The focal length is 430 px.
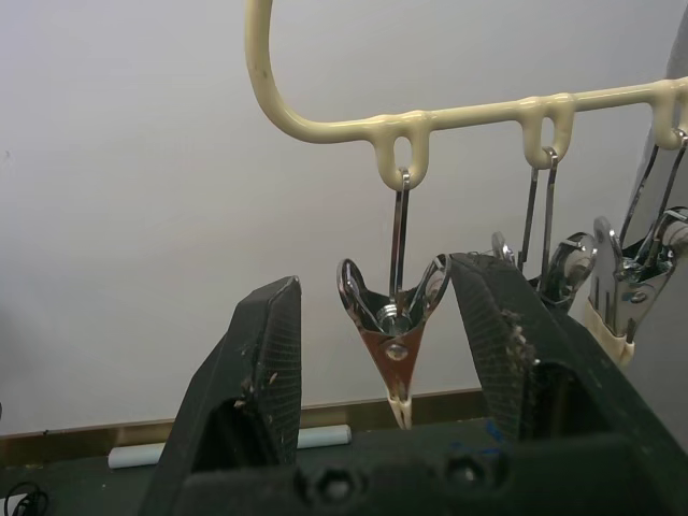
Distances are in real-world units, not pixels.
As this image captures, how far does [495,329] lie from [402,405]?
0.084m

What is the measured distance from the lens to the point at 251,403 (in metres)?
0.066

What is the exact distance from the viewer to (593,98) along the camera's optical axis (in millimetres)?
125

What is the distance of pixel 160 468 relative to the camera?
6.3 cm

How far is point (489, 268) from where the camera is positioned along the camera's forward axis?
87 millimetres

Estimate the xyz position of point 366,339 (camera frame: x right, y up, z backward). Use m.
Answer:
(0.006, -0.028, -0.142)

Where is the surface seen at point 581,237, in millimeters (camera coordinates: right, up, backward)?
(47, 4, -85)

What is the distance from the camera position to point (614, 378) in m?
0.066

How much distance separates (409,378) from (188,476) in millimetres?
95

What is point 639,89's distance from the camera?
0.121 metres

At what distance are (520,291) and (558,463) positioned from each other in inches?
1.24

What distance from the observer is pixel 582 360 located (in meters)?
0.066

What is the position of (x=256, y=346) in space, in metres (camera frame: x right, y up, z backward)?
(-0.016, -0.015, -0.071)

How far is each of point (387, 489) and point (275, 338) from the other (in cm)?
3.5

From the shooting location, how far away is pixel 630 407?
0.213 ft

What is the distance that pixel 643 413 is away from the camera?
6.5cm

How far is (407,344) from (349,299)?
0.026 meters
